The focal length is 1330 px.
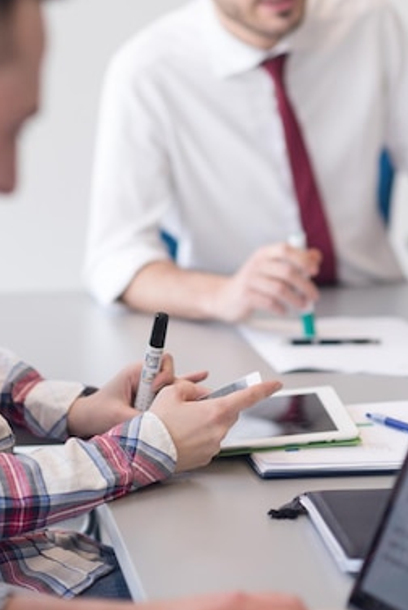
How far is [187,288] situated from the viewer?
209 centimetres

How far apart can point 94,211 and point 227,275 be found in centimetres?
26

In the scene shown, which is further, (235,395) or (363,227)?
(363,227)

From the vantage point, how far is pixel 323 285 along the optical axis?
2378mm

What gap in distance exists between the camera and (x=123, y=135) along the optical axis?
92.0 inches

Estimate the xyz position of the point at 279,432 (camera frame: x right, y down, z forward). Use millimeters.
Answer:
(84, 142, 1479)

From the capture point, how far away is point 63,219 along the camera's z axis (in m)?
3.56

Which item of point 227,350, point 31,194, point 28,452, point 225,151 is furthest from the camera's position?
point 31,194

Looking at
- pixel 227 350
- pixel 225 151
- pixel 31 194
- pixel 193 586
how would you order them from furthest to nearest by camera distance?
pixel 31 194 → pixel 225 151 → pixel 227 350 → pixel 193 586

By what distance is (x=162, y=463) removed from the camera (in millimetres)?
1369

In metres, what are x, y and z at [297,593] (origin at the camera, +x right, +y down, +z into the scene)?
(0.08, 0.24, 1.13)

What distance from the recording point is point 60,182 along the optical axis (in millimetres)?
3534

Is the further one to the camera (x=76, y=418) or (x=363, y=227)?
(x=363, y=227)

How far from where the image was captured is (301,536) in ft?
4.11

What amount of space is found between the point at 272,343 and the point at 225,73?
2.11 ft

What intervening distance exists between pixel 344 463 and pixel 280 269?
60 cm

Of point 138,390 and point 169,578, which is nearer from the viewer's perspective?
point 169,578

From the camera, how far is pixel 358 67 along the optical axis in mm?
2467

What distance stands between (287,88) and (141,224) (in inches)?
15.4

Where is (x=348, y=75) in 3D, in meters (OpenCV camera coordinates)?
(0.27, -0.43, 2.46)

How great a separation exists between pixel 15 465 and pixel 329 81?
1.33 metres

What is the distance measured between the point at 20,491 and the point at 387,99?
1420mm

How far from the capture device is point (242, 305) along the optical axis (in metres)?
1.99
